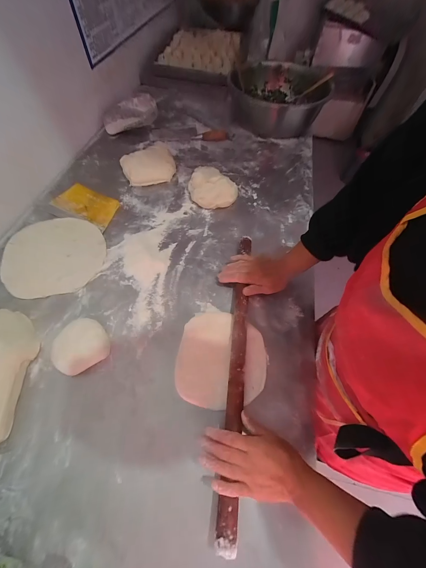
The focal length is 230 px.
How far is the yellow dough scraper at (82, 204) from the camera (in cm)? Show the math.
Edge pixels: (58, 195), (110, 221)
True size: about 16.6 cm
Size in the image = sqrt((110 - 58)^2 + (221 - 195)^2) = 58 px
Distance from the camera = focal length * true size / size in the image = 230 * 16.6 / 58 = 65.8 cm
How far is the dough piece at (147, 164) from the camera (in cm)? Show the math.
Edge pixels: (125, 177), (173, 158)
True size: about 16.4 cm
Size in the image = sqrt((173 - 125)^2 + (177 - 158)^2) = 52 px
Distance from the camera = focal length * true size / size in the image = 230 * 16.4 / 52 = 72.5 cm
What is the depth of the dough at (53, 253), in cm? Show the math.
Edge pixels: (1, 258), (105, 258)
True size: about 25.1 cm
Size in the image = 105 - 1 = 104 px
Distance from the camera = focal length * true size / size in the image = 230 * 25.1 / 104 = 55.5 cm
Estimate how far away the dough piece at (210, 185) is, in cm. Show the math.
Edge pixels: (188, 188), (238, 188)
True size: about 15.2 cm
Size in the image = 238 - 188 = 50 px
Distance from the camera = focal length * true size / size in the image = 230 * 15.2 / 50 = 69.9 cm
